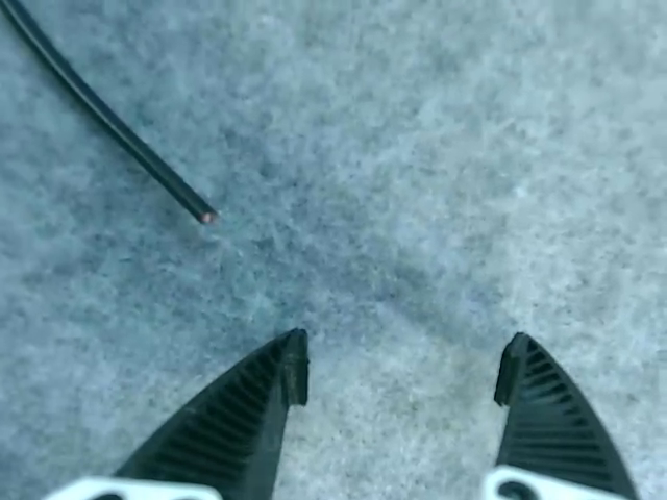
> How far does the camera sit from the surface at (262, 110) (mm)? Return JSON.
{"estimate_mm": 117}
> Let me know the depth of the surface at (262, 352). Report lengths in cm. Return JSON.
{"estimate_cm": 10.7}
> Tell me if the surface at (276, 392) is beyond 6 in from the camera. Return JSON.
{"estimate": false}
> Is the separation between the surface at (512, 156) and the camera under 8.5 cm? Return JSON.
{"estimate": false}
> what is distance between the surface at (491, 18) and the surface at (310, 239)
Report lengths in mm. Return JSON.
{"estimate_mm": 74}
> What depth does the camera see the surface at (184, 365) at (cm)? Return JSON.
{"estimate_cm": 12.0}
